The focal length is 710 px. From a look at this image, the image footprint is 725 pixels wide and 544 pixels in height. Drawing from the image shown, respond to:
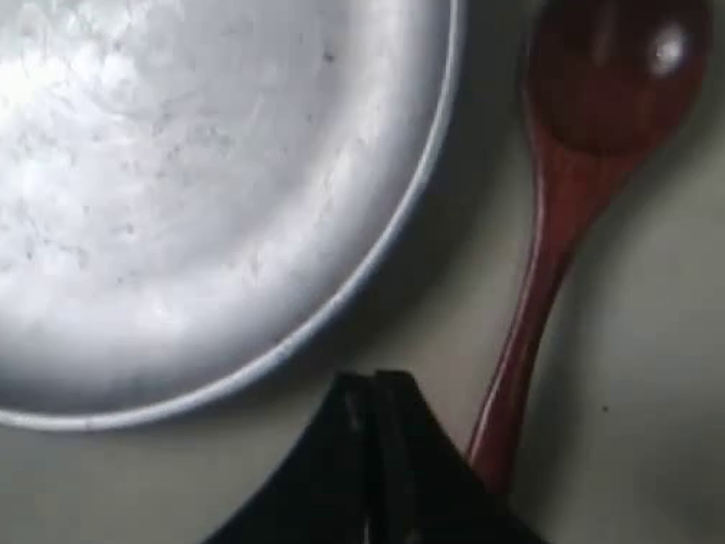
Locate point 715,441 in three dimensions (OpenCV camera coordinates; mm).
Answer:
(82, 39, 167)

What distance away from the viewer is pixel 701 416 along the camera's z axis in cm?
16.8

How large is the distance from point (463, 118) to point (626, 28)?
0.043m

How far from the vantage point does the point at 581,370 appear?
0.173 meters

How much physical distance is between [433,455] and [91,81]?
15.4 centimetres

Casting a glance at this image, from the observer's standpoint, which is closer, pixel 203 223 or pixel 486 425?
pixel 486 425

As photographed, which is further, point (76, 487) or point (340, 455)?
point (76, 487)

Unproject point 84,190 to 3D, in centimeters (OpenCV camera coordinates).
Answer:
(-7.6, -2.2, 19.5)

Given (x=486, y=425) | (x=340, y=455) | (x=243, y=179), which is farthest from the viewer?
(x=243, y=179)

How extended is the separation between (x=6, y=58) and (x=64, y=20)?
20mm

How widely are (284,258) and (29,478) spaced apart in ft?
0.304

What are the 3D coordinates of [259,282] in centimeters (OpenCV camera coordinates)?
(-2.6, 0.3, 18.3)

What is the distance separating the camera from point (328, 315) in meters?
0.167

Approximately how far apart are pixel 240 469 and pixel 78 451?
45mm

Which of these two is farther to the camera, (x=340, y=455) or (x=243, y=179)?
(x=243, y=179)

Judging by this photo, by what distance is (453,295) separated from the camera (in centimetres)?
17.9

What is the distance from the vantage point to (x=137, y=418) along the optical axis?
0.175 metres

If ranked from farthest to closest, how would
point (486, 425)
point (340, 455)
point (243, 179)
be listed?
point (243, 179) → point (486, 425) → point (340, 455)

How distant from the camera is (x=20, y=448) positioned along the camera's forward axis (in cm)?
19.9

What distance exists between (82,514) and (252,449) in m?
0.050

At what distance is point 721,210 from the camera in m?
0.168

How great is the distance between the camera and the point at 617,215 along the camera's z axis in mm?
172

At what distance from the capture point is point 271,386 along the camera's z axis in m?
0.187
